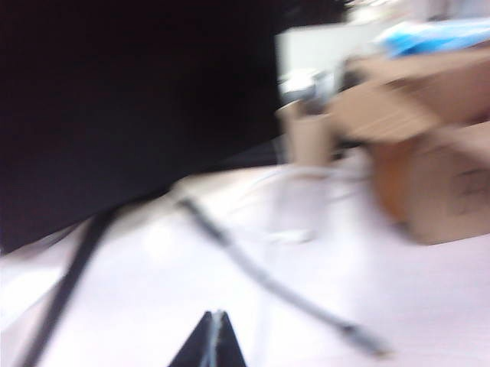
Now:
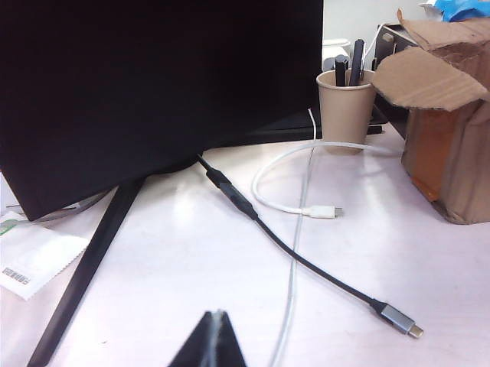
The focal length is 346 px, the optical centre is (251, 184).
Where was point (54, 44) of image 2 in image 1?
[26, 81]
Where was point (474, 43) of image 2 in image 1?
[424, 77]
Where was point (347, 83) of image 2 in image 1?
[312, 113]
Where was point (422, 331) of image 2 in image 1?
[391, 353]
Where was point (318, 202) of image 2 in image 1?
[290, 227]
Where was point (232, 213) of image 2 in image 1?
[206, 240]
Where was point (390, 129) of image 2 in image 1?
[356, 154]
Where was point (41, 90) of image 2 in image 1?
[12, 126]
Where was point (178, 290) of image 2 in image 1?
[152, 322]
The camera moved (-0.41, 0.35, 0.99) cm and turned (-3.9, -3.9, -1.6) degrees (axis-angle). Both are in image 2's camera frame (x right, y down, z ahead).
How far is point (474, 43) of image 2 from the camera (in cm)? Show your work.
Match in image 1: (424, 77)
Lens distortion: small
With the camera's turn undone = (424, 77) rotated by (3.9, 3.9, 1.6) degrees = (463, 51)
Disparity in x = 463 − 474 = -11 px
Pixels from centre = 463 − 251 = 212 px
Depth = (focal length × move right − pixels from centre × move ahead) ÷ disparity = (346 × (-0.41) − 212 × 0.99) ÷ (-11) = (-141.86 − 209.88) ÷ (-11) = -351.74 ÷ (-11) = 32.0 cm
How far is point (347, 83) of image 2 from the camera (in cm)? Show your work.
Match in image 1: (312, 113)
Lens distortion: small
With the camera's turn undone = (312, 113) rotated by (3.9, 3.9, 1.6) degrees = (340, 89)
Disparity in x = 340 − 347 = -7 px, too small to triangulate
Estimated depth ≈ 42.3 cm
